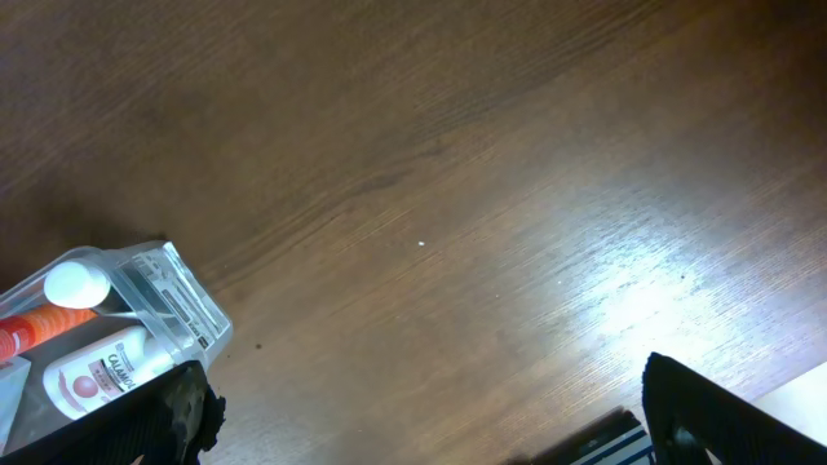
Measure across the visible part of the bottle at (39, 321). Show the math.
Actual span: about 2.5 cm
Endpoints: (34, 309), (48, 339)
Apparent span = sqrt((48 - 34)^2 + (339 - 309)^2) = 33 px
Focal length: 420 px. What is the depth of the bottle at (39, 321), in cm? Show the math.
Depth = focal length * actual span / apparent span = 420 * 2.5 / 33 = 31.8 cm
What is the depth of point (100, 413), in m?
0.069
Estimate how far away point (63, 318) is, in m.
0.327
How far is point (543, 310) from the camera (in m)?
0.395
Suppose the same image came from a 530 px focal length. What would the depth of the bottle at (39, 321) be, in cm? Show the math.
Depth = focal length * actual span / apparent span = 530 * 2.5 / 33 = 40.2 cm
